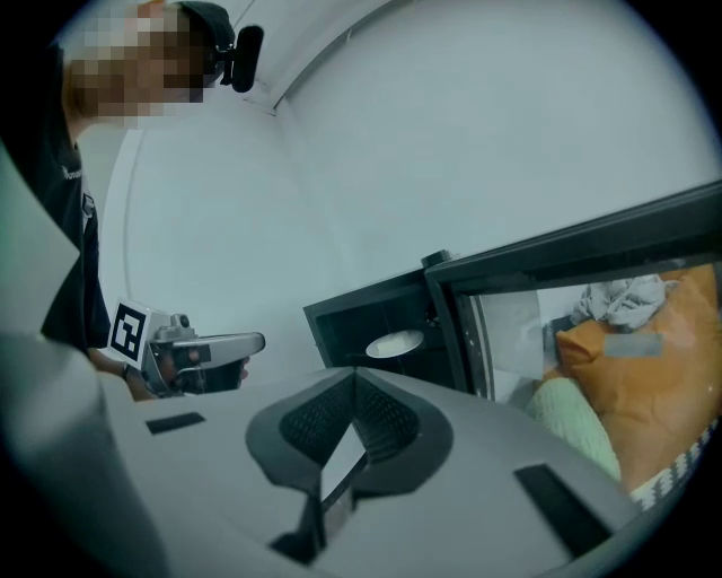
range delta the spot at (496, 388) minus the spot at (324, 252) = -851 mm.
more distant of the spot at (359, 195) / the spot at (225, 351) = The spot at (359, 195).
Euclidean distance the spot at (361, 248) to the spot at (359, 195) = 279 mm.
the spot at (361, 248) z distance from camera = 887 mm.
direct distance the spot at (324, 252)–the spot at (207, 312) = 697 mm.
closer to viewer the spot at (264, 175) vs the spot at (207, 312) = The spot at (207, 312).
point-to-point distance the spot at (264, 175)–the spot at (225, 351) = 1045 mm.
